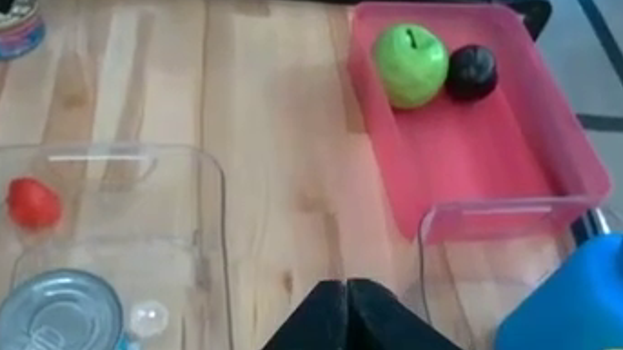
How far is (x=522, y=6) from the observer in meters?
0.725

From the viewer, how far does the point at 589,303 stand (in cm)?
36.8

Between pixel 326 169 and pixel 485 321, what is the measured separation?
19.7 centimetres

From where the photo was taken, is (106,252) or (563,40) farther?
(563,40)

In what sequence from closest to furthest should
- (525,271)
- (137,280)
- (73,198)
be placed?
(137,280) → (73,198) → (525,271)

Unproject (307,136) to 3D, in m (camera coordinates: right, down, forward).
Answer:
(-0.004, -0.037, 0.584)

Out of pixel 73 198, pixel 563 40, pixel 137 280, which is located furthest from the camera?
pixel 563 40

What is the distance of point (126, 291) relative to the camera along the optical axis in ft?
1.481

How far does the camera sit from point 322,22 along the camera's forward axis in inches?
27.40

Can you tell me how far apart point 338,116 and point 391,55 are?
0.080m

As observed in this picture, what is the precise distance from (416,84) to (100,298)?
0.349 metres

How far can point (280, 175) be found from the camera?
54.9 centimetres

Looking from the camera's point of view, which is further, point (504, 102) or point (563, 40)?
point (563, 40)

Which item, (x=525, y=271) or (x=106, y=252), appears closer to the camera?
(x=106, y=252)

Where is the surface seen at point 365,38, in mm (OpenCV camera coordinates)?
(55, -139, 618)

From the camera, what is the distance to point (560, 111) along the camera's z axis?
0.583 m

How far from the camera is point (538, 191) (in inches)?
23.08

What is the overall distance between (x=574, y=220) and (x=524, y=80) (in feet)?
0.562

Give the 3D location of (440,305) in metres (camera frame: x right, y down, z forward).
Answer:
(0.108, 0.110, 0.493)

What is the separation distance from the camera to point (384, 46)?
0.583 metres

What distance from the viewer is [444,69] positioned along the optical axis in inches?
23.50

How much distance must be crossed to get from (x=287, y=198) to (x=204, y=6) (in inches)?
10.82

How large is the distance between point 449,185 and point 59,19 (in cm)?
43.6
